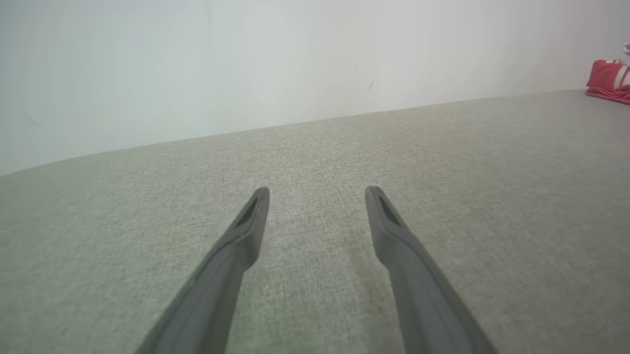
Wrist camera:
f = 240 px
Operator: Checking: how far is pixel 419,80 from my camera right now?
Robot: 0.503 m.
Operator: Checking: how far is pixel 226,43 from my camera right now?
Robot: 0.386 m.
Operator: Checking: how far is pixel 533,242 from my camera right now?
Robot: 0.120 m.
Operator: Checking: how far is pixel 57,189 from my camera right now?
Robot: 0.197 m.
